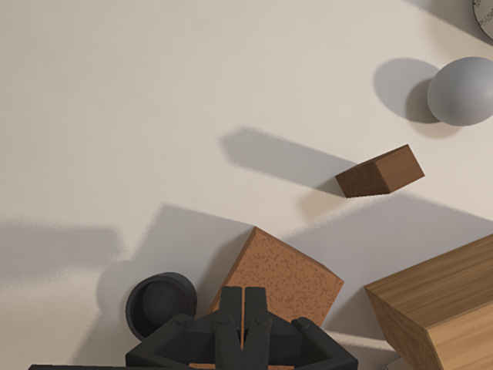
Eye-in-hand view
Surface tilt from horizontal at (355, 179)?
90°
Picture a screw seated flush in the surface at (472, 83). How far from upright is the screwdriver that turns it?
23°
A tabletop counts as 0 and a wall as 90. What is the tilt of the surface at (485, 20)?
90°
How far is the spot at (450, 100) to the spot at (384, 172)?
8.3cm
